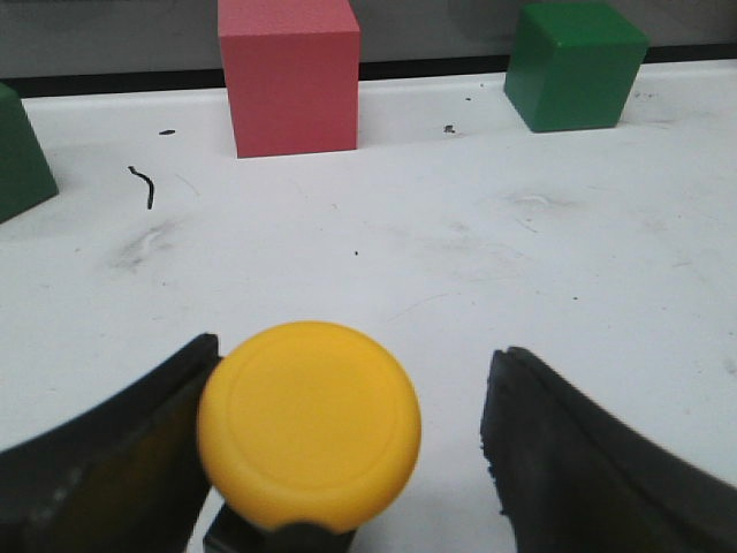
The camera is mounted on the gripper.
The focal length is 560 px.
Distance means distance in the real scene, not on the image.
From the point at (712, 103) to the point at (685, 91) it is 1.7cm.
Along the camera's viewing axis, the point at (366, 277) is 22.3cm out.
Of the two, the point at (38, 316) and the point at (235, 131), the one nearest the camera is the point at (38, 316).
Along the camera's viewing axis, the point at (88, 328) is 20.0cm out.
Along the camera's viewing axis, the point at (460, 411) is 18.2cm out.
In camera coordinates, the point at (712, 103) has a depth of 33.7cm.
